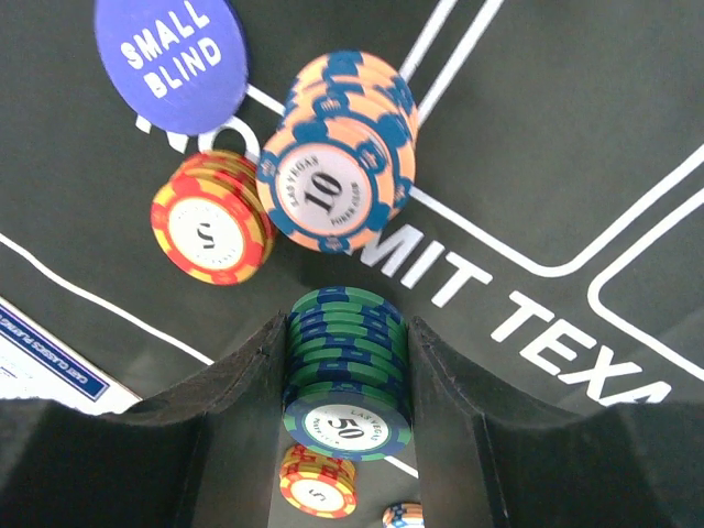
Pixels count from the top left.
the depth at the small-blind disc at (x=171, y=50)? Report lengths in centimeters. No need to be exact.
13
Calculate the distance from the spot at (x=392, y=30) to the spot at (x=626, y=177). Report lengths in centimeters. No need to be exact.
8
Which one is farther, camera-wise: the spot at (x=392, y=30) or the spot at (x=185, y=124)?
spot at (x=185, y=124)
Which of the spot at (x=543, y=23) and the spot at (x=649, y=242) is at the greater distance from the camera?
spot at (x=649, y=242)
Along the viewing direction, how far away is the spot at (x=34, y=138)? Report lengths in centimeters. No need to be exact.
16
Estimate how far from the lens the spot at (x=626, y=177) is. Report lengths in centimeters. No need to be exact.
12
